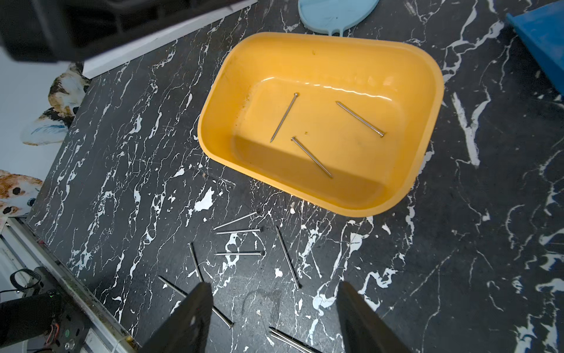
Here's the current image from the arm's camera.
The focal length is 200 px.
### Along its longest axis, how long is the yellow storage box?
25.1 cm

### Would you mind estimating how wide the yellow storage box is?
16.7 cm

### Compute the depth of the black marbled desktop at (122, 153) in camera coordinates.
40.3 cm

